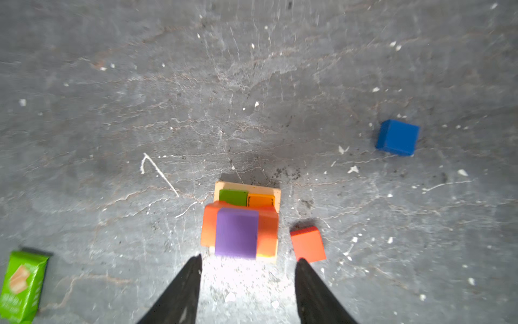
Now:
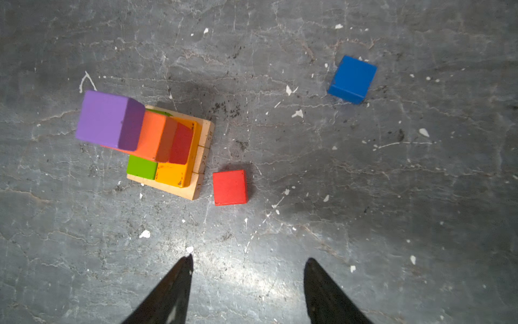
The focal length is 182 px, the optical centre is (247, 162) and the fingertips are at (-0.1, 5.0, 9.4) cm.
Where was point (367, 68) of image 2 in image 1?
[411, 129]
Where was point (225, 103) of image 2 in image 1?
[285, 167]
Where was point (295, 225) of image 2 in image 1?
[366, 267]
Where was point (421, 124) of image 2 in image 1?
[459, 166]
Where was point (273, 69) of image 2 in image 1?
[325, 133]
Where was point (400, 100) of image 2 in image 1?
[438, 148]
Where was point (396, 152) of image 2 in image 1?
[443, 192]
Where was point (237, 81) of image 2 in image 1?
[294, 146]
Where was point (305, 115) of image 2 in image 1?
[360, 170]
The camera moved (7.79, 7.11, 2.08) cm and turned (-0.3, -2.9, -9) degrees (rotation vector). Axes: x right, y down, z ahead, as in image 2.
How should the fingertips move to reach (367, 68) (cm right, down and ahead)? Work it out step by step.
In image 1: (411, 129)
Lens distortion: small
Corrected for the turn = (411, 129) rotated by (0.3, 2.9, 9) degrees = (432, 154)
Parallax in y = 154 - 68 = 86 px
Pixels from centre = 154 - 162 = -8 px
Depth = (focal length * move down - pixels from centre * move ahead) / parallax = (182 * 7.11 - (-8) * 2.08) / 86 = (1294.02 - (-16.64)) / 86 = 1310.66 / 86 = 15.2 cm
Right of the camera ~ 10.1 cm
Down from the camera ~ -7.4 cm
Offset = (right, down, depth) - fingertips = (10.1, -7.4, 15.2) - (-0.1, 5.0, 9.4) = (10.2, -12.4, 5.8) cm
Between the fingers? no
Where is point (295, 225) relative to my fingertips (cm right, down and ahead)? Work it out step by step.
In image 1: (366, 267)
Lens distortion: small
Corrected for the turn = (366, 267) rotated by (0.3, 2.9, 9) degrees = (360, 288)
Parallax in x = 360 - 295 = 65 px
Pixels from centre = 360 - 247 = 113 px
Depth = (focal length * move right - pixels from centre * move ahead) / parallax = (182 * 7.79 - 113 * 2.08) / 65 = (1417.78 - 235.04) / 65 = 1182.74 / 65 = 18.2 cm
Right of the camera ~ 4.7 cm
Down from the camera ~ 5.8 cm
Offset = (right, down, depth) - fingertips = (4.7, 5.8, 18.2) - (-0.1, 5.0, 9.4) = (4.8, 0.8, 8.8) cm
Between the fingers? no
